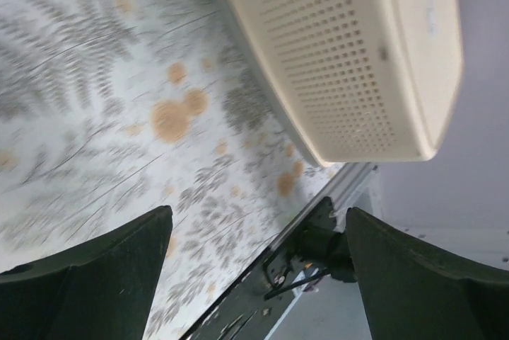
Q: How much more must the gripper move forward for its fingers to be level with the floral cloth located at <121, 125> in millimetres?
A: 151mm
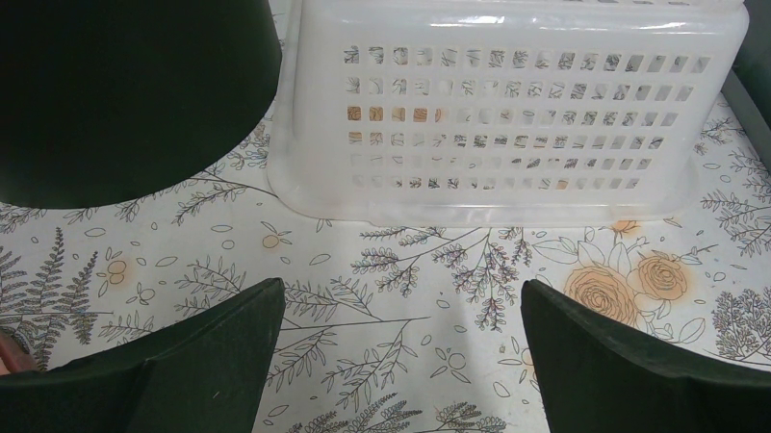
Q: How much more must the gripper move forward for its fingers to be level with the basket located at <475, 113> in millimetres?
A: 89mm
